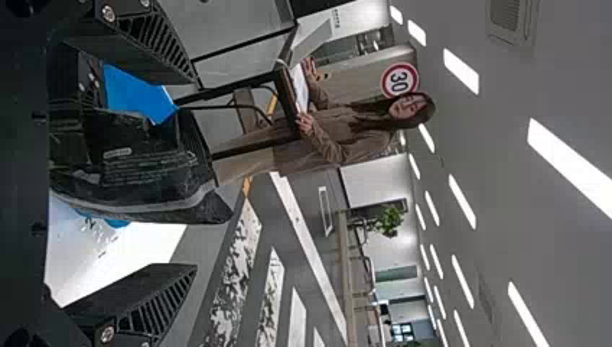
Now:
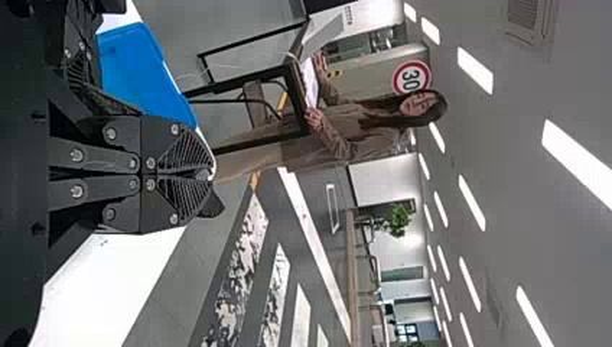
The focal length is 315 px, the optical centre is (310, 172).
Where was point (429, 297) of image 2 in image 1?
[423, 295]
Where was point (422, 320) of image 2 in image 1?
[416, 319]
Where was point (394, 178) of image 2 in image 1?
[385, 179]
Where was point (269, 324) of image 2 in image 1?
[265, 329]
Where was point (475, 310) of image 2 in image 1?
[468, 306]
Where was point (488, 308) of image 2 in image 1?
[481, 303]
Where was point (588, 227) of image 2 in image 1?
[574, 222]
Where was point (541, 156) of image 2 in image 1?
[528, 155]
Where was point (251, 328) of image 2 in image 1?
[248, 334]
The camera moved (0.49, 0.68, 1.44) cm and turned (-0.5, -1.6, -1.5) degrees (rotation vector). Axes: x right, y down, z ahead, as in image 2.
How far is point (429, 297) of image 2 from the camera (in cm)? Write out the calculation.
In image 1: (423, 295)
Lens distortion: small
Without the rotation = (423, 295) rotated by (0.5, 1.6, 1.5) degrees = (429, 296)
Disparity in y = 296 - 297 = -1 px, too small to triangulate
Depth by eye: about 1022.3 cm
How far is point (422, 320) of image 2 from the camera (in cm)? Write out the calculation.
In image 1: (416, 319)
Lens distortion: small
Without the rotation = (416, 319) rotated by (0.5, 1.6, 1.5) degrees = (422, 320)
Disparity in x = 422 - 422 = 0 px, too small to triangulate
Depth by eye: about 1015.8 cm
